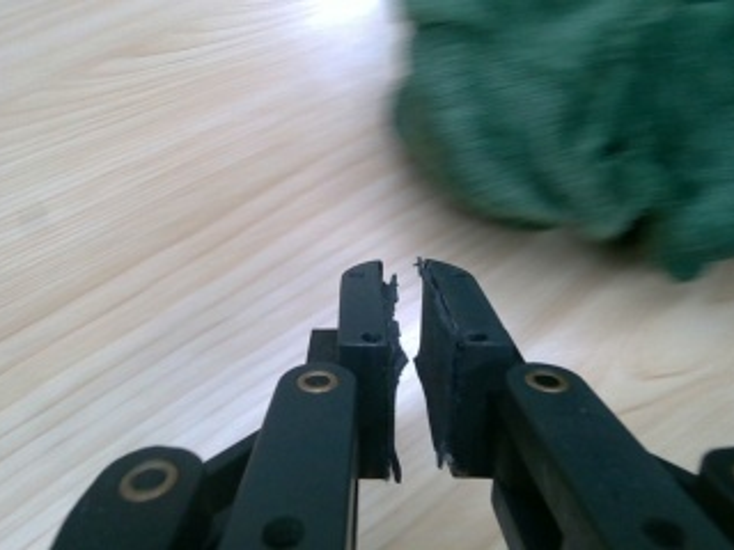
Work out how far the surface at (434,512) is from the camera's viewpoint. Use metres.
I'd estimate 0.145 m.
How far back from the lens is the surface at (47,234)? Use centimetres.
Close to 18.1 cm.
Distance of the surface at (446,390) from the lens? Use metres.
That's 0.081 m.
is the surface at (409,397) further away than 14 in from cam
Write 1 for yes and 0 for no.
0
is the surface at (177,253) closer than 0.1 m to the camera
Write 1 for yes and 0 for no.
0
